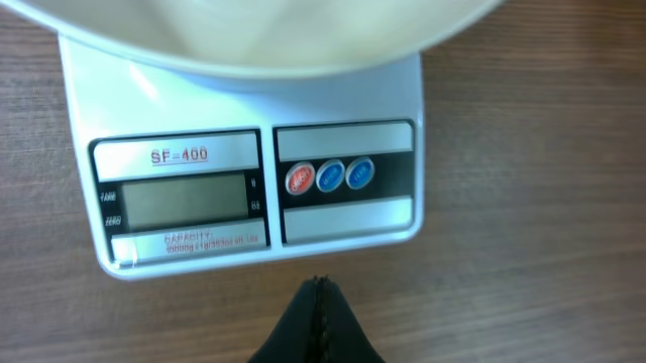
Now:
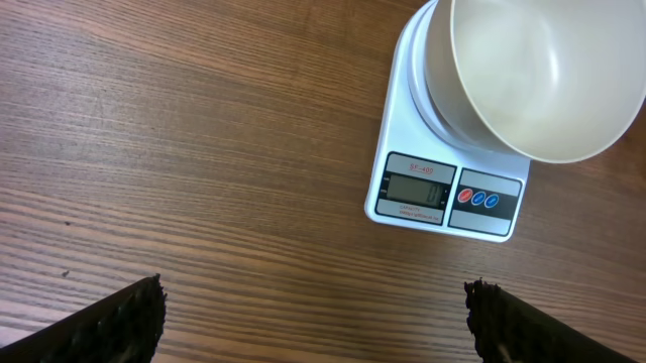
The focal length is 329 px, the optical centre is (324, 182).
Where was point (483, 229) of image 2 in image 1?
[364, 228]
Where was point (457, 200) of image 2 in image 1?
[286, 191]
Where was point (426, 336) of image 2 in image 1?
out of view
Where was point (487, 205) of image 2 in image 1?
[352, 184]
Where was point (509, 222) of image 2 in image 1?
[409, 200]
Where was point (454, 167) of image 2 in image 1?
[255, 132]
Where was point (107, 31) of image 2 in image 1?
out of view
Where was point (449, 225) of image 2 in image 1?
[287, 242]
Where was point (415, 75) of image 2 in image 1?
out of view
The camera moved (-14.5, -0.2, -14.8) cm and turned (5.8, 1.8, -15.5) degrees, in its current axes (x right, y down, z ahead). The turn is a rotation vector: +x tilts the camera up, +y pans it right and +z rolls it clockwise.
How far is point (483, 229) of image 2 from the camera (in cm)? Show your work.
In image 1: (364, 228)
Lens distortion: small
With the camera's turn undone = (364, 228) rotated by (-5.8, -1.8, 15.5) degrees = (336, 270)
Shift in x = 336 - 483 = -147 px
Pixels from centre = 336 - 324 = 12 px
Depth = (focal length * move right - pixels from centre * move ahead) / shift = (329 * (-14.5) - 12 * (-14.8)) / (-147) = (-4770.5 - (-177.6)) / (-147) = -4592.9 / (-147) = 31.2 cm
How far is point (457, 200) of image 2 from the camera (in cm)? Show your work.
In image 1: (286, 191)
Lens distortion: small
With the camera's turn undone = (286, 191) rotated by (-5.8, -1.8, 15.5) degrees = (270, 212)
Shift in x = 270 - 457 = -187 px
Pixels from centre = 270 - 324 = -54 px
Depth = (focal length * move right - pixels from centre * move ahead) / shift = (329 * (-14.5) - (-54) * (-14.8)) / (-187) = (-4770.5 - 799.2) / (-187) = -5569.7 / (-187) = 29.8 cm
